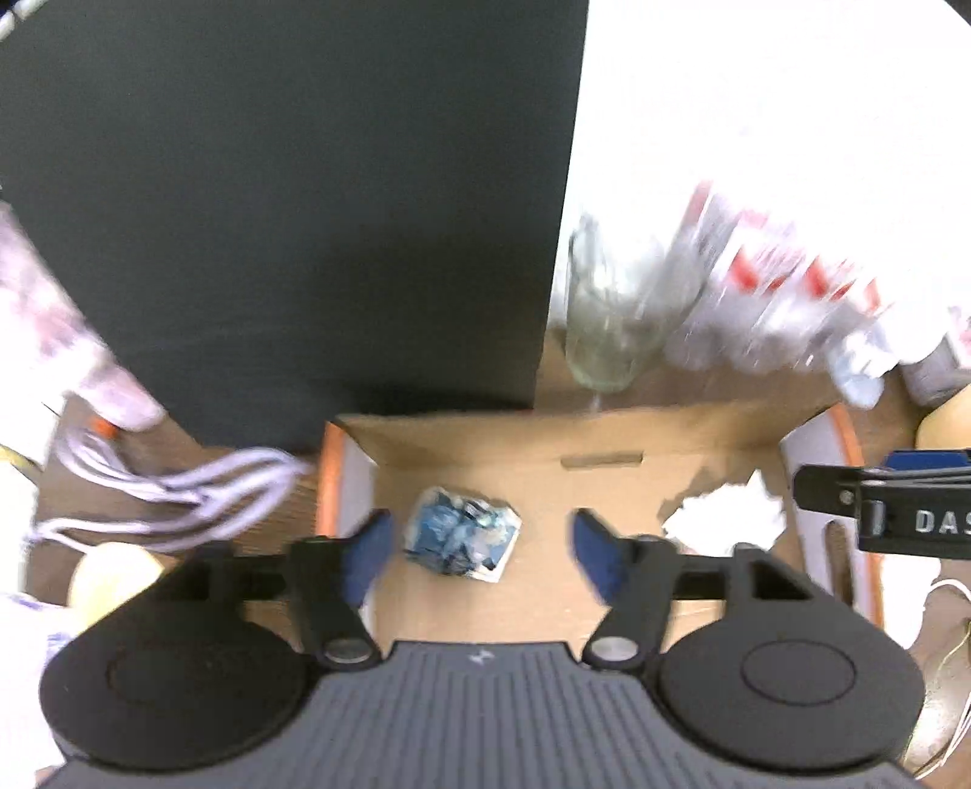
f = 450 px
1. Direction in the image for moving the crumpled blue wrapper seen at column 465, row 531 to the dark panel seen at column 272, row 183? Answer up or down.
Up
2. If the robot picked up the dark panel seen at column 272, row 183, which horizontal direction would it need to carry it to reach the open cardboard box seen at column 546, row 443?
Right
3. Which is true of the dark panel seen at column 272, row 183 compared with the open cardboard box seen at column 546, row 443: it is farther from the camera, or it is closer to the camera?
Closer
4. To place the crumpled blue wrapper seen at column 465, row 531 at the dark panel seen at column 272, row 183, which direction across the image would it travel, left or right?
Left
5. which way does the dark panel seen at column 272, row 183 move in the image to get to the open cardboard box seen at column 546, row 443, up or down?
Down
6. Along the camera's depth axis, is the crumpled blue wrapper seen at column 465, row 531 farther or closer than the dark panel seen at column 272, row 183?
Farther
